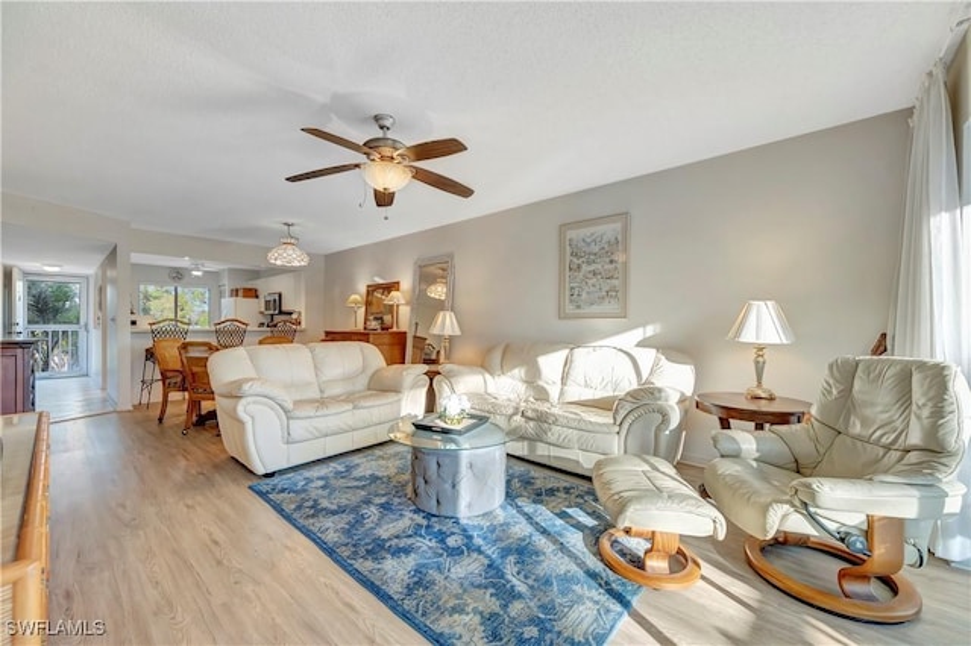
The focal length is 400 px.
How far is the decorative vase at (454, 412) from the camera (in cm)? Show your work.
Edge pixels: (454, 393), (454, 427)
Physical span ≈ 22.2 cm
Span in the image = 427 − 393 = 34 px
Distance from the camera = focal length × physical span / span in the image = 400 × 22.2 / 34 = 261.2 cm
